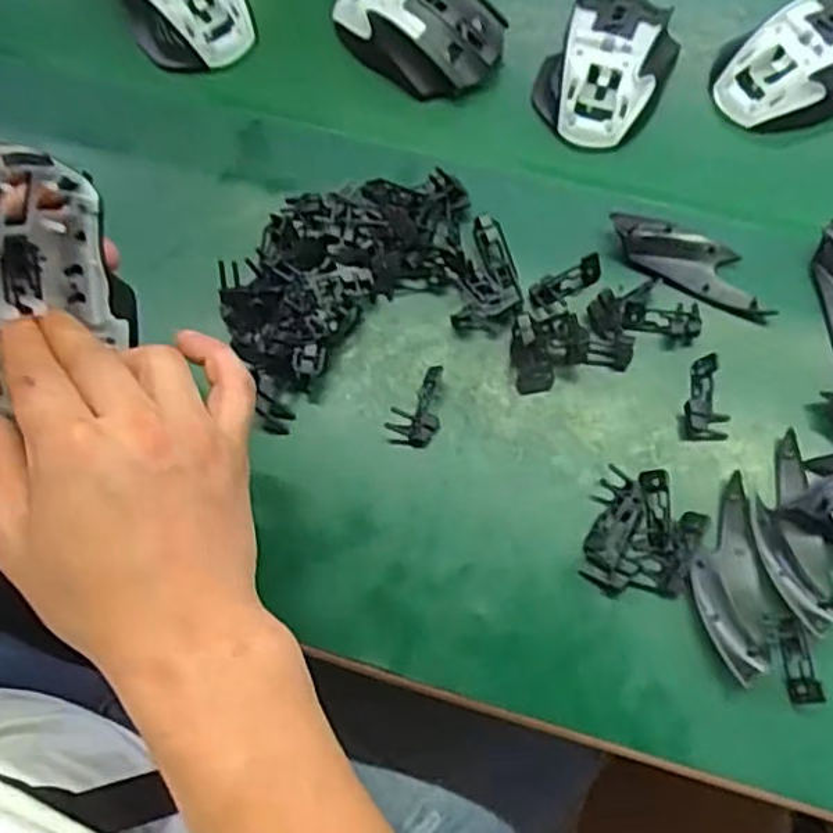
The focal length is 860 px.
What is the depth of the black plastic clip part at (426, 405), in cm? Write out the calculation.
Edge pixels: (428, 367), (424, 448)
Actual size ~ 4.5 cm
Size in pixels = sqrt((428 - 424)**2 + (448 - 367)**2) = 81 px
Distance = focal length * actual size / size in pixels = 860 * 4.5 / 81 = 47.8 cm
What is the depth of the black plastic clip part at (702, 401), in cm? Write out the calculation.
Edge pixels: (710, 352), (710, 441)
Actual size ~ 4.8 cm
Size in pixels = 441 - 352 = 89 px
Distance = focal length * actual size / size in pixels = 860 * 4.8 / 89 = 46.4 cm
